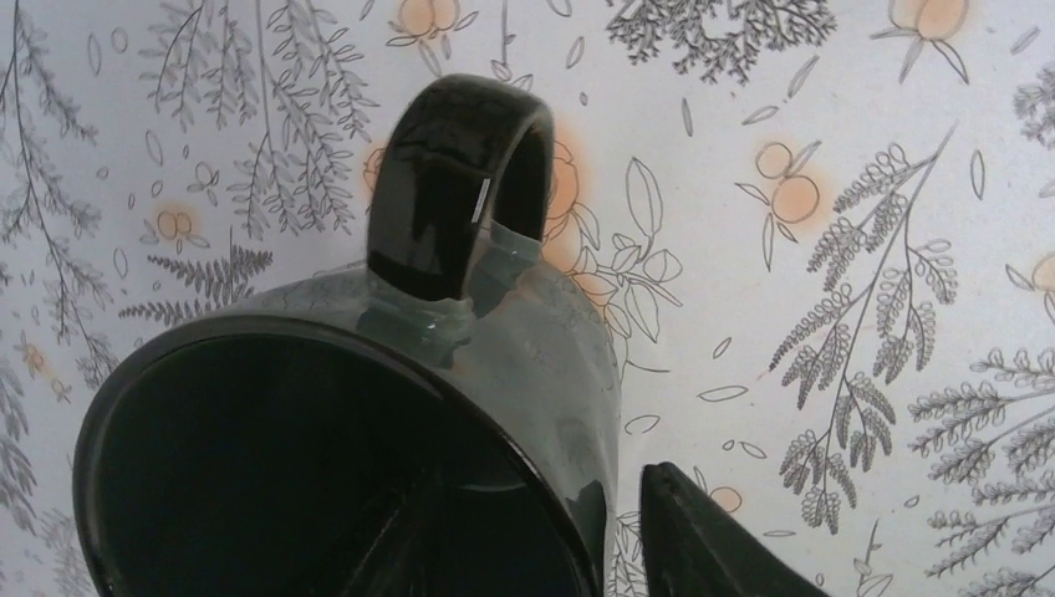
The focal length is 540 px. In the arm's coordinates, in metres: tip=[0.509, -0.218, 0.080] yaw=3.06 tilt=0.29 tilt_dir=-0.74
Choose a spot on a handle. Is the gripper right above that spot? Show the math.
Handle: pixel (467, 162)
Spot straight below the gripper: (591, 358)
Error right in the image ≈ -0.006 m
Error up in the image ≈ 0.057 m
Image right, in the arm's axes = (cos(yaw), sin(yaw)) = (cos(3.06), sin(3.06)) = (-0.997, 0.082)
Image up, in the arm's axes = (-sin(yaw), cos(yaw)) = (-0.082, -0.997)
Move = error right × image right + error up × image up = -0.006 × (-0.997, 0.082) + 0.057 × (-0.082, -0.997) = (0.001, -0.057) m
New position = tip + move = (0.509, -0.218) + (0.001, -0.057) = (0.510, -0.275) m
Length of the move = √(0.001² + (-0.057)²) = 0.057 m
Lined up (within 0.02 m)? 0.057 ≥ 0.02, so no
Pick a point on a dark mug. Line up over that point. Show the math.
Dark mug: pixel (346, 442)
Spot straight below the gripper: (591, 358)
Error right in the image ≈ -0.064 m
Error up in the image ≈ -0.018 m
Image right, in the arm's axes = (cos(yaw), sin(yaw)) = (cos(3.06), sin(3.06)) = (-0.997, 0.082)
Image up, in the arm's axes = (-sin(yaw), cos(yaw)) = (-0.082, -0.997)
Move = error right × image right + error up × image up = -0.064 × (-0.997, 0.082) + (-0.018) × (-0.082, -0.997) = (0.065, 0.013) m
New position = tip + move = (0.509, -0.218) + (0.065, 0.013) = (0.574, -0.205) m
Length of the move = √(0.065² + 0.013²) = 0.066 m
Lined up already (within 0.02 m)? 0.066 ≥ 0.02, so no
